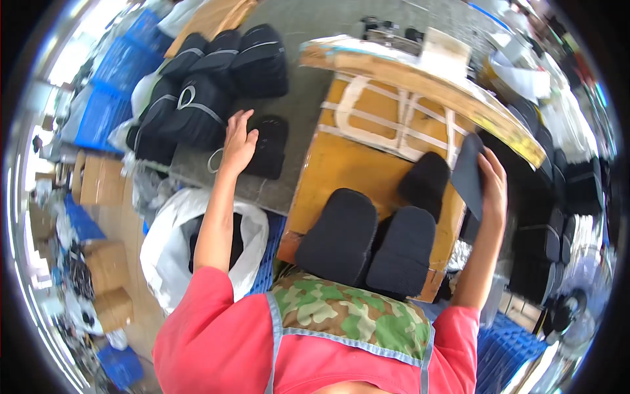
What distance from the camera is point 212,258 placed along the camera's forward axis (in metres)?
0.322

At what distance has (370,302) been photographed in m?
0.232

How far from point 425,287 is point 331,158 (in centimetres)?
34.0

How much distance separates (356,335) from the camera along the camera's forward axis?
182mm

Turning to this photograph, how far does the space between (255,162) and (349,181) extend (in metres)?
0.211

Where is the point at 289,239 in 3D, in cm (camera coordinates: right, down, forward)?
(-4.9, 6.7, 39.9)

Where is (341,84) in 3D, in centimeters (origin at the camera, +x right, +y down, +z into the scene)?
(6.1, -26.6, 38.2)

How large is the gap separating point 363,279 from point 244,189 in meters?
0.317

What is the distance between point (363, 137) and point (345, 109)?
0.235 feet

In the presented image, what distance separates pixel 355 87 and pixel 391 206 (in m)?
0.265

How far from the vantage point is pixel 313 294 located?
225 mm

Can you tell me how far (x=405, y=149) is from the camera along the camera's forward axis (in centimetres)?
36.8

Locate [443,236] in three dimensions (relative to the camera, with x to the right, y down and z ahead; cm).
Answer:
(27.2, 6.3, 35.6)

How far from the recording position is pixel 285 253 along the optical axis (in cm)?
39.8

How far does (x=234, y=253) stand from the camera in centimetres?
58.5

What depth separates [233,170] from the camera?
34.2 centimetres

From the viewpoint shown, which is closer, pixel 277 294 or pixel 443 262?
pixel 277 294

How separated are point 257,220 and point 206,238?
0.195m

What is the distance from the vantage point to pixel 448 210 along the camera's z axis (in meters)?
0.356

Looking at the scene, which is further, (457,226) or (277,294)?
(457,226)
